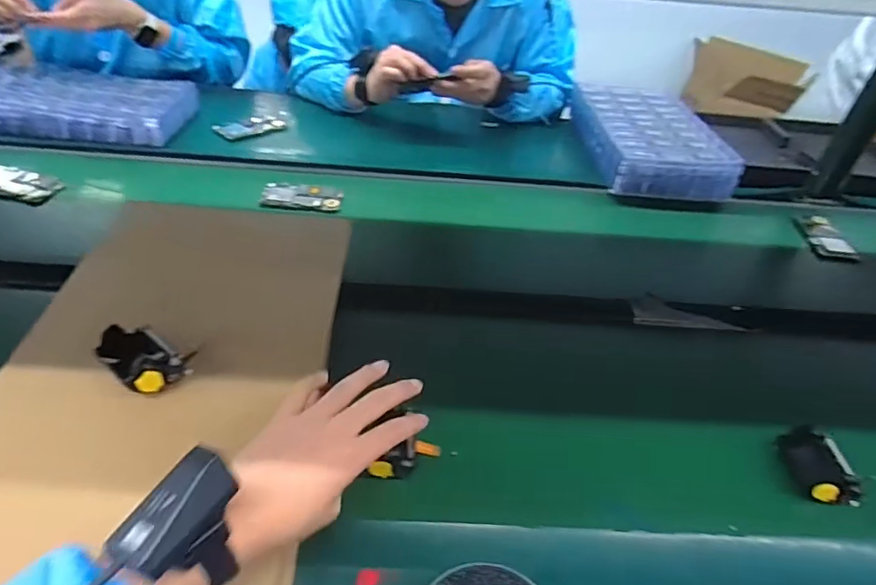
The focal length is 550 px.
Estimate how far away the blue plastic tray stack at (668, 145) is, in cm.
105.3
